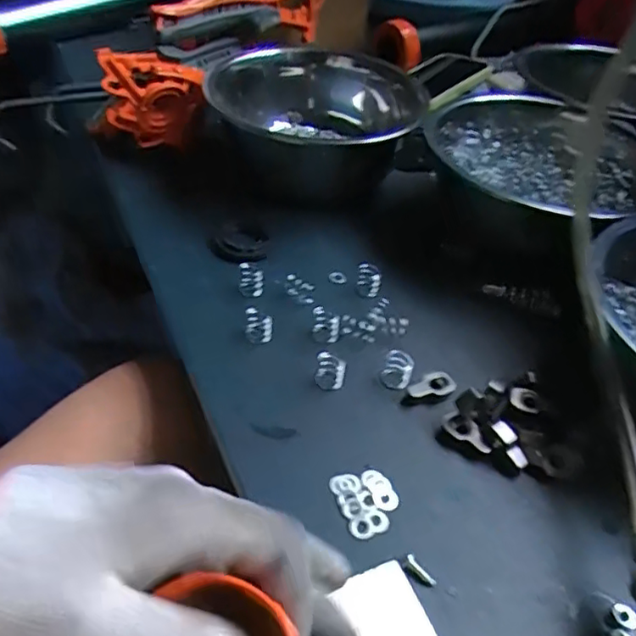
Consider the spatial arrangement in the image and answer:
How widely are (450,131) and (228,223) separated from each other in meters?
0.200

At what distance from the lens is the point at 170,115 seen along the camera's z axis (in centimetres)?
50.6

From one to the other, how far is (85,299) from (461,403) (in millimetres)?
748

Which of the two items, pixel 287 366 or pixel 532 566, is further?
pixel 287 366

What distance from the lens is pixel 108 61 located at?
489 mm

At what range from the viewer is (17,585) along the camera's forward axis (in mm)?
168

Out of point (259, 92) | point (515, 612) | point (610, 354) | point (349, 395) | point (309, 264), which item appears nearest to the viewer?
point (515, 612)

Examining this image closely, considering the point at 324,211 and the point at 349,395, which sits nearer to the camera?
the point at 349,395

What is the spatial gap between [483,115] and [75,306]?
709 mm

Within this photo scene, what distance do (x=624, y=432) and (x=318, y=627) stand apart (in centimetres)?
18.4

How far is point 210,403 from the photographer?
0.352 metres

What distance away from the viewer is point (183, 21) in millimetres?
548

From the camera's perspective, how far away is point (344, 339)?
396 millimetres

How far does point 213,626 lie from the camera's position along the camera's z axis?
0.607ft

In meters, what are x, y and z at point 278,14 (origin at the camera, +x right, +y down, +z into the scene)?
(-0.040, -0.311, 0.606)

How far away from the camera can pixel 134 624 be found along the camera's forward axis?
172 mm

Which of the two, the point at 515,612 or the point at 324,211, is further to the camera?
the point at 324,211

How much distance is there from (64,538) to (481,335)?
0.321m

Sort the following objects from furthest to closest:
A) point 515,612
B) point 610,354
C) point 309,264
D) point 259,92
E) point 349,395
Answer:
point 259,92, point 309,264, point 349,395, point 610,354, point 515,612

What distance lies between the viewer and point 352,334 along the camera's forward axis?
0.395m

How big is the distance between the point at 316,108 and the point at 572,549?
42.3 cm

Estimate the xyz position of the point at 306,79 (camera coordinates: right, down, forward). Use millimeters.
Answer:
(-11, -223, 552)

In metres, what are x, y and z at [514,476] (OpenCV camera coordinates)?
(0.109, 0.088, 0.328)
